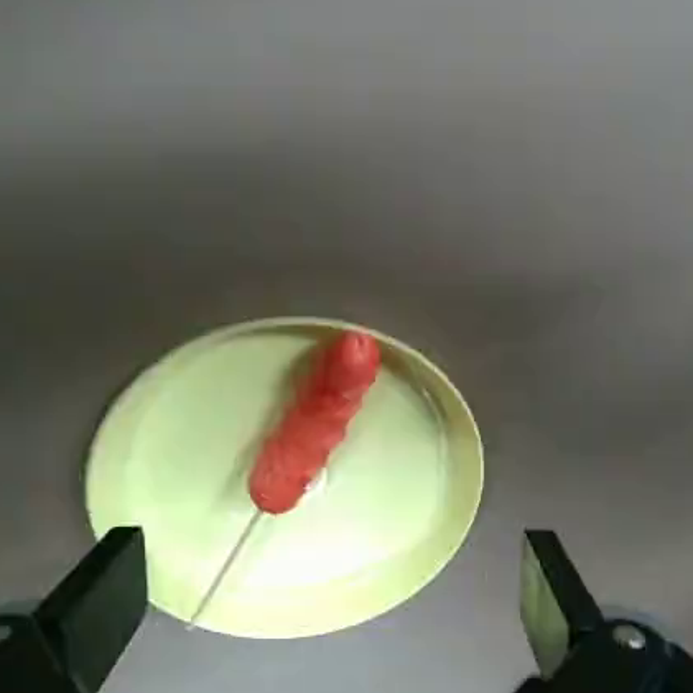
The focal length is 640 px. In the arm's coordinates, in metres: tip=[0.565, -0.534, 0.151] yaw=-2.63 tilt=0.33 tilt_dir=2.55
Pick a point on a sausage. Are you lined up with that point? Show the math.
Sausage: pixel (315, 418)
Going straight down, the gripper lands at: (308, 312)
Gap right in the image ~ 0.000 m
Gap up in the image ~ -0.041 m
Image right, in the arm's axes = (cos(yaw), sin(yaw)) = (cos(-2.63), sin(-2.63)) = (-0.872, -0.490)
Image up, in the arm's axes = (-sin(yaw), cos(yaw)) = (0.490, -0.872)
Move = gap right * image right + gap up * image up = 0.000 * (-0.872, -0.490) + (-0.041) * (0.490, -0.872) = (-0.020, 0.036) m
Target = tip + move = (0.565, -0.534) + (-0.020, 0.036) = (0.545, -0.498) m
Distance to move = sqrt((-0.020)**2 + 0.036**2) = 0.041 m
Lined up (within 0.02 m)? 0.041 >= 0.02, so no
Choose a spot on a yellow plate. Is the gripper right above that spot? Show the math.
Yellow plate: pixel (386, 539)
Going straight down, the gripper lands at: (308, 312)
Gap right in the image ~ 0.035 m
Gap up in the image ~ -0.130 m
Image right, in the arm's axes = (cos(yaw), sin(yaw)) = (cos(-2.63), sin(-2.63)) = (-0.872, -0.490)
Image up, in the arm's axes = (-sin(yaw), cos(yaw)) = (0.490, -0.872)
Move = gap right * image right + gap up * image up = 0.035 * (-0.872, -0.490) + (-0.130) * (0.490, -0.872) = (-0.094, 0.096) m
Target = tip + move = (0.565, -0.534) + (-0.094, 0.096) = (0.471, -0.438) m
Distance to move = sqrt((-0.094)**2 + 0.096**2) = 0.134 m
Lined up (within 0.02 m)? 0.134 >= 0.02, so no
